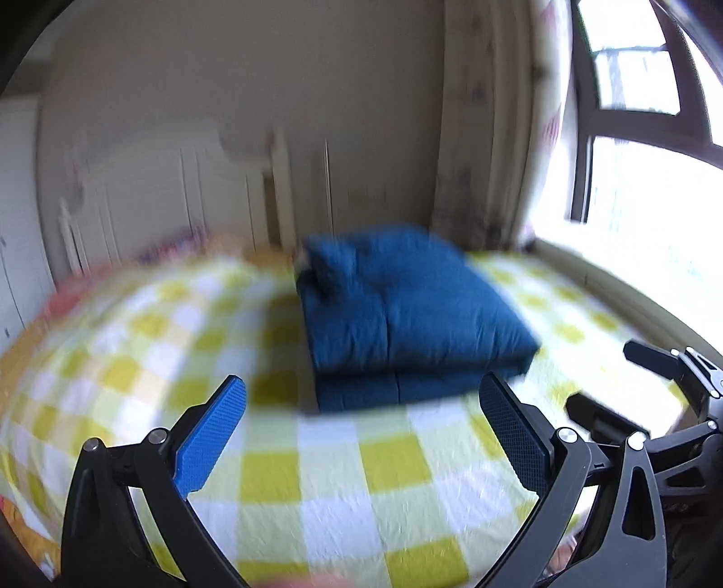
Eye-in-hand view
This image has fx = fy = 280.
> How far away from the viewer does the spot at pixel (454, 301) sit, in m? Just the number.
0.271
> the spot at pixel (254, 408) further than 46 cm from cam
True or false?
false
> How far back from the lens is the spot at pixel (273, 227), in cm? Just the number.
117.9
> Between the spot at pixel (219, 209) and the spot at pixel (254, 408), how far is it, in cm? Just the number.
110.6
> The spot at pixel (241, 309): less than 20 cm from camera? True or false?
false
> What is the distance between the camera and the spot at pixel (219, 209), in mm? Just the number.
1092
